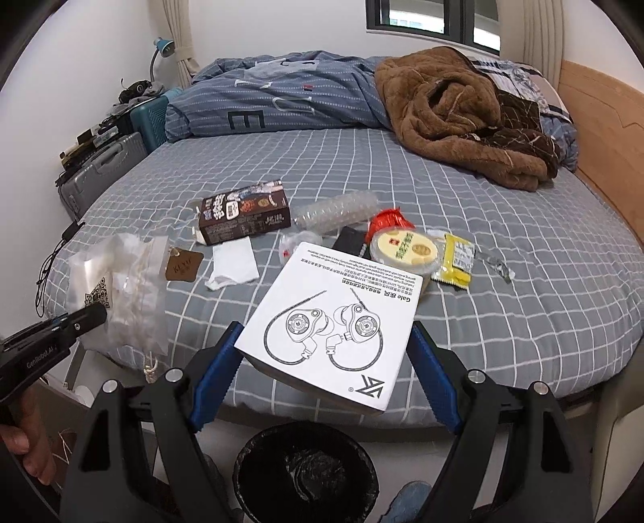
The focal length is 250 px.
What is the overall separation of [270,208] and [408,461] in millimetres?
738

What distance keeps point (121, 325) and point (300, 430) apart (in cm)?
40.4

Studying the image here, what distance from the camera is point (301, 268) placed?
0.12 meters

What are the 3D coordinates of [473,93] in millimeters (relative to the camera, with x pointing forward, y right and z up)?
(538, 449, 522)

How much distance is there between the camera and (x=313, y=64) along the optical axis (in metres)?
0.76

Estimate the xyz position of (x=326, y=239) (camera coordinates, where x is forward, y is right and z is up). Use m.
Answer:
(0.386, -0.003, 0.036)

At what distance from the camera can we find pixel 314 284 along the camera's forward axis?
118 mm

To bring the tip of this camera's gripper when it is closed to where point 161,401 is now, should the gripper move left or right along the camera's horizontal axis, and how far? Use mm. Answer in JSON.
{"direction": "left", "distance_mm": 52}

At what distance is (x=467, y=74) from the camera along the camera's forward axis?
550mm

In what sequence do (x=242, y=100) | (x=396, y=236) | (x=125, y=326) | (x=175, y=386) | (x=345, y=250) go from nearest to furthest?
(x=175, y=386) → (x=125, y=326) → (x=396, y=236) → (x=345, y=250) → (x=242, y=100)

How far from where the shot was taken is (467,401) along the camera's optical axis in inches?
2.38

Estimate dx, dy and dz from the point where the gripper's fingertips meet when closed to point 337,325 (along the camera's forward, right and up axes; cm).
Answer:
(-2.6, 0.3, 0.9)

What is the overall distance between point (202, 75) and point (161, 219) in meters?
0.96

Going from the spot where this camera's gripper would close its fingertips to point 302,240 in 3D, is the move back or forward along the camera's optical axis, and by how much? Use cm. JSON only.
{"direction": "forward", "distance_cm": 17.2}

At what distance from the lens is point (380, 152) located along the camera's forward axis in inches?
26.35

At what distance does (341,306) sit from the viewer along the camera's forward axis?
4.32 inches

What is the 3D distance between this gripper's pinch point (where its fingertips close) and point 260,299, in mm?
193

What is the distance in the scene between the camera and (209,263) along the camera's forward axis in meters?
0.36

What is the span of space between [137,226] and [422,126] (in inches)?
32.39

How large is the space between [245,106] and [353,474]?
1199 millimetres

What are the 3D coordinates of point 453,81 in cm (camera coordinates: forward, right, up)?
(57.4, 40.9, 59.4)

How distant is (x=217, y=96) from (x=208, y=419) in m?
1.07

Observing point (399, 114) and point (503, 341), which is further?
point (399, 114)

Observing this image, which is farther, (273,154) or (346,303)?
(273,154)

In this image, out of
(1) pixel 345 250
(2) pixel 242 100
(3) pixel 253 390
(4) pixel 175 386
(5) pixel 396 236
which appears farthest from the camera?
(2) pixel 242 100

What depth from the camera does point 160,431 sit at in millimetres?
43

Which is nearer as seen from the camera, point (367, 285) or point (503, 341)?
point (367, 285)
